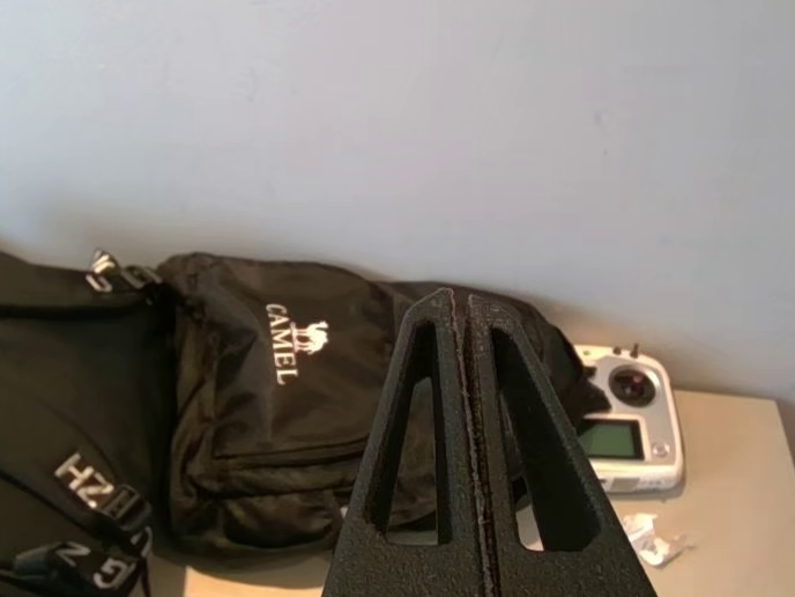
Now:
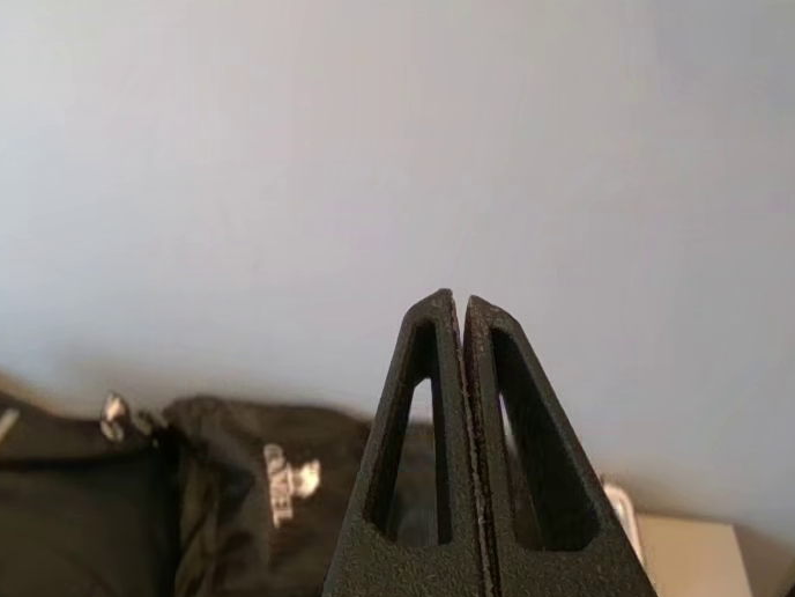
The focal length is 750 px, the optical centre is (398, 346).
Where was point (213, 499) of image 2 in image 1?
[211, 360]
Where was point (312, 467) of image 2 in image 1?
[319, 327]
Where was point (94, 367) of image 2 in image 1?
[80, 223]
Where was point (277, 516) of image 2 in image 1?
[281, 374]
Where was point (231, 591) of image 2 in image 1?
[232, 455]
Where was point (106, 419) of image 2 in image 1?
[93, 273]
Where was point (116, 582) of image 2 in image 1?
[103, 437]
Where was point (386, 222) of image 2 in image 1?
[402, 35]
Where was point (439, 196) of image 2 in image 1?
out of view
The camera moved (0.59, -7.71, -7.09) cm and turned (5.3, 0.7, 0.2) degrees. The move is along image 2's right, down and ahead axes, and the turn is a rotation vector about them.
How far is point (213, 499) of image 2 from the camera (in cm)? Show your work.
In image 1: (211, 360)
Lens distortion: small
With the camera's turn undone = (211, 360) rotated by (-5.3, -0.7, -0.2) degrees = (200, 431)
Shift in y = 431 - 499 = -68 px
Pixels from centre = 431 - 346 = 85 px
Depth = (focal length * move down - pixels from centre * move ahead) / shift = (750 * (-7.71) - 85 * (-7.09)) / (-68) = (-5782.5 - (-602.65)) / (-68) = -5179.85 / (-68) = 76.2 cm
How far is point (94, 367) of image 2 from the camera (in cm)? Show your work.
In image 1: (80, 223)
Lens distortion: small
With the camera's turn undone = (80, 223) rotated by (-5.3, -0.7, -0.2) degrees = (72, 294)
Shift in y = 294 - 367 = -73 px
Pixels from centre = 294 - 346 = -52 px
Depth = (focal length * move down - pixels from centre * move ahead) / shift = (750 * (-7.71) - (-52) * (-7.09)) / (-73) = (-5782.5 - 368.68) / (-73) = -6151.18 / (-73) = 84.3 cm
